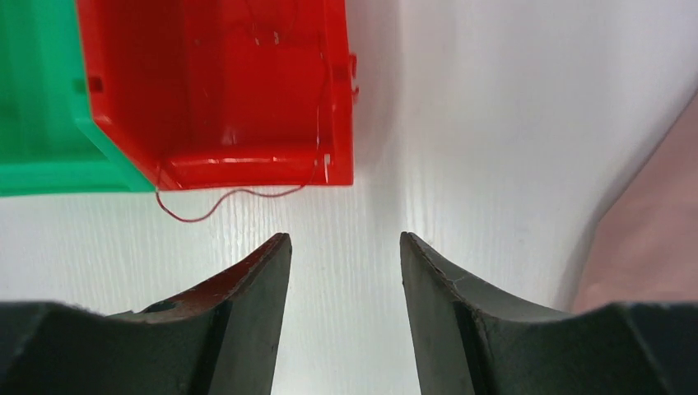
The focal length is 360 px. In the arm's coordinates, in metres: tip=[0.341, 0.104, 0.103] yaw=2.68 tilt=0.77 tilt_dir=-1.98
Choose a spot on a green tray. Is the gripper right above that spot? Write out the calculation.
Green tray: at (71, 140)
Spot straight below the gripper: (353, 205)
Offset right in the image ≈ -0.198 m
Offset up in the image ≈ 0.046 m
Image right, in the arm's axes = (cos(yaw), sin(yaw)) = (cos(2.68), sin(2.68)) = (-0.895, 0.445)
Image up, in the arm's axes = (-sin(yaw), cos(yaw)) = (-0.445, -0.895)
Move = offset right × image right + offset up × image up = -0.198 × (-0.895, 0.445) + 0.046 × (-0.445, -0.895) = (0.157, -0.129) m
New position = tip + move = (0.341, 0.104) + (0.157, -0.129) = (0.498, -0.025) m
Distance to move = √(0.157² + (-0.129)²) = 0.203 m
Lined up (within 0.02 m)? 0.203 ≥ 0.02, so no
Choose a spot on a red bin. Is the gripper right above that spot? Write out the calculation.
Red bin: at (221, 76)
Spot straight below the gripper: (353, 205)
Offset right in the image ≈ -0.087 m
Offset up in the image ≈ 0.087 m
Image right, in the arm's axes = (cos(yaw), sin(yaw)) = (cos(2.68), sin(2.68)) = (-0.895, 0.445)
Image up, in the arm's axes = (-sin(yaw), cos(yaw)) = (-0.445, -0.895)
Move = offset right × image right + offset up × image up = -0.087 × (-0.895, 0.445) + 0.087 × (-0.445, -0.895) = (0.039, -0.117) m
New position = tip + move = (0.341, 0.104) + (0.039, -0.117) = (0.380, -0.013) m
Distance to move = √(0.039² + (-0.117)²) = 0.123 m
Lined up (within 0.02 m)? 0.123 ≥ 0.02, so no
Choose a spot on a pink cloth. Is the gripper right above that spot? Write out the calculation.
Pink cloth: at (640, 267)
Spot straight below the gripper: (353, 205)
Offset right in the image ≈ 0.178 m
Offset up in the image ≈ -0.035 m
Image right, in the arm's axes = (cos(yaw), sin(yaw)) = (cos(2.68), sin(2.68)) = (-0.895, 0.445)
Image up, in the arm's axes = (-sin(yaw), cos(yaw)) = (-0.445, -0.895)
Move = offset right × image right + offset up × image up = 0.178 × (-0.895, 0.445) + (-0.035) × (-0.445, -0.895) = (-0.144, 0.111) m
New position = tip + move = (0.341, 0.104) + (-0.144, 0.111) = (0.197, 0.215) m
Distance to move = √((-0.144)² + 0.111²) = 0.182 m
Lined up (within 0.02 m)? 0.182 ≥ 0.02, so no
